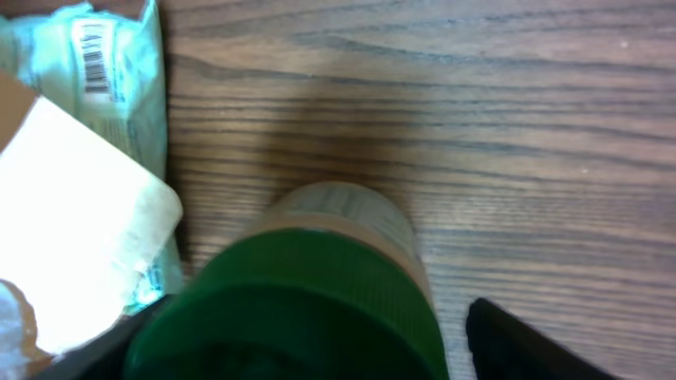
The green-lidded jar sits 3.8 cm from the gripper's fingertips.
